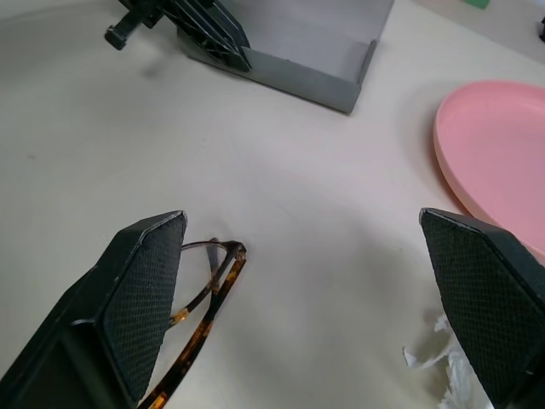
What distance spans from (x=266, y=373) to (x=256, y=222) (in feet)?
0.271

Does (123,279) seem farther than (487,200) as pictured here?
No

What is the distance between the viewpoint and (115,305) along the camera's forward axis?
61 mm

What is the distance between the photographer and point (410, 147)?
0.856 feet

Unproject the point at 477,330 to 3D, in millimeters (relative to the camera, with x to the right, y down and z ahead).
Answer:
(46, 28, 73)

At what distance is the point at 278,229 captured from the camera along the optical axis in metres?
0.201

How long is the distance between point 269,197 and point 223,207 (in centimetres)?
3.0

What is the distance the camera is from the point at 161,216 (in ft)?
0.298

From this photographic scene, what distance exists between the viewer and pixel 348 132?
0.262 m

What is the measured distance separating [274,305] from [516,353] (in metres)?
0.121

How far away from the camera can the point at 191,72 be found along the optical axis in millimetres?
277

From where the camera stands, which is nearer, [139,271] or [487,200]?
[139,271]

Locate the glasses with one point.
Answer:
(209, 285)

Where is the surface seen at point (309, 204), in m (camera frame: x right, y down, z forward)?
(0.026, 0.000, 0.215)

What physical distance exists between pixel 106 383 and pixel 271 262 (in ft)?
0.426

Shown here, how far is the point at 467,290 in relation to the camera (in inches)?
3.02

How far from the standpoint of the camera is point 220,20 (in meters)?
0.246
